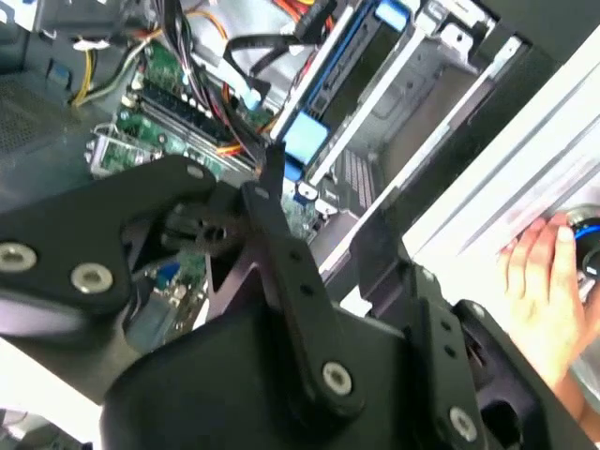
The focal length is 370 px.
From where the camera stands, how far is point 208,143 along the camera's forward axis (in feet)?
1.16

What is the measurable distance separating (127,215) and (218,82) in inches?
12.65

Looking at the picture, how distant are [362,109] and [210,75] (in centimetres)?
20.6

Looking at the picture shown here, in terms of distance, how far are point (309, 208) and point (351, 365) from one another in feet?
1.13

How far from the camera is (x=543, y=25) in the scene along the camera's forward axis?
0.569ft

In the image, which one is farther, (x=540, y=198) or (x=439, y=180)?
(x=540, y=198)

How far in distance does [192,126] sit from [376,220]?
0.860ft

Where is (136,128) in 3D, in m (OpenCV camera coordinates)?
(-0.169, -0.098, 0.386)

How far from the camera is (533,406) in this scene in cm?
8.6

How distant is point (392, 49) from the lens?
20.4 centimetres

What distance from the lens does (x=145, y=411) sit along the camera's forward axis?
5.1 centimetres

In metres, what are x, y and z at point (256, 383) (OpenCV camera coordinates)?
(-0.007, 0.027, 0.063)

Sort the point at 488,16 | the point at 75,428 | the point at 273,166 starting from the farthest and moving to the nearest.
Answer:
the point at 488,16, the point at 273,166, the point at 75,428

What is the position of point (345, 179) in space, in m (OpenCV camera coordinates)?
(0.037, -0.034, 0.295)

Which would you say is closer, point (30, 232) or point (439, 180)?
point (30, 232)

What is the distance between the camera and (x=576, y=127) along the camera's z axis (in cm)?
35.4

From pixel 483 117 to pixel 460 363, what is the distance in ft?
0.51

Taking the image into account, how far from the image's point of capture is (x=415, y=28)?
7.74 inches

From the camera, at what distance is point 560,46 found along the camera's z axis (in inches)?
6.93

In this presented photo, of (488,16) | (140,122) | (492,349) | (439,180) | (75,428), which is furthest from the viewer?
(140,122)

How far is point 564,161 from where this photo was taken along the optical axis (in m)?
0.37

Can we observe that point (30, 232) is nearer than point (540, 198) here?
Yes

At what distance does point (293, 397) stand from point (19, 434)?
2875 mm
